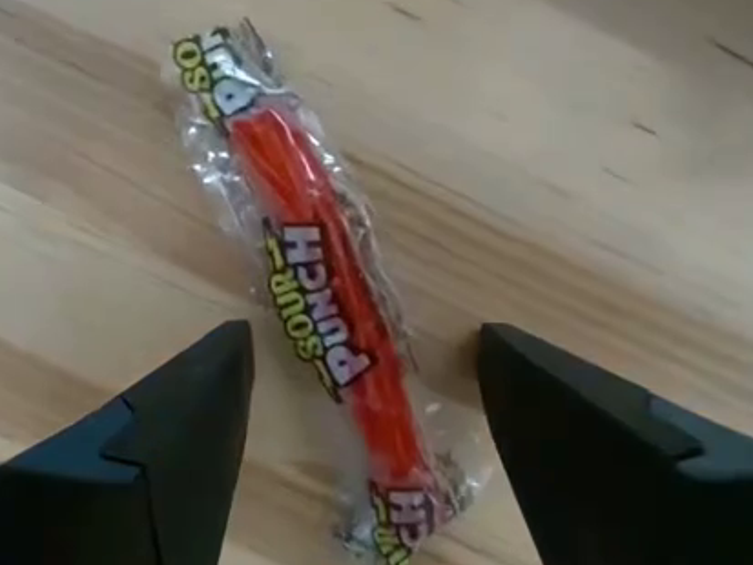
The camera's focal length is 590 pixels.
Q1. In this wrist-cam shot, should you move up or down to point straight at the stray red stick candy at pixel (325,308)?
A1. up

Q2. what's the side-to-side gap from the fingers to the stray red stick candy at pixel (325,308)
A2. left: 9 millimetres

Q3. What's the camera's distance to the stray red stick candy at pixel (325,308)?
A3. about 94 millimetres

